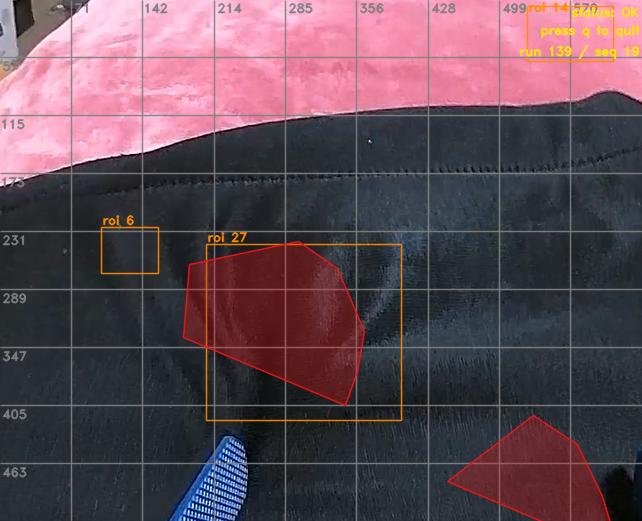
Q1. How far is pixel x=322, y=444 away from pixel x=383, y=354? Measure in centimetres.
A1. 2.6 centimetres

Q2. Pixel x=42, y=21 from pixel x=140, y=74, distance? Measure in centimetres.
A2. 175.4 centimetres

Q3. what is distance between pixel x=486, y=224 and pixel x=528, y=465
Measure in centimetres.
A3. 7.1 centimetres

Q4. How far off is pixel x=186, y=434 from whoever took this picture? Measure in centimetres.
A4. 11.5 centimetres

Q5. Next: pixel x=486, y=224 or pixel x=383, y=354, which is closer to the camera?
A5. pixel x=383, y=354

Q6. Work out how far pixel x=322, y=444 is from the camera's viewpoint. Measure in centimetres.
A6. 11.3 centimetres

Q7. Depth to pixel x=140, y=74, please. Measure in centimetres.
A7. 25.9 centimetres

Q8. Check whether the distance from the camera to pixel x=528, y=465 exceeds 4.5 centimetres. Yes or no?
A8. yes

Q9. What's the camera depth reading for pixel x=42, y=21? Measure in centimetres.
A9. 158.0 centimetres

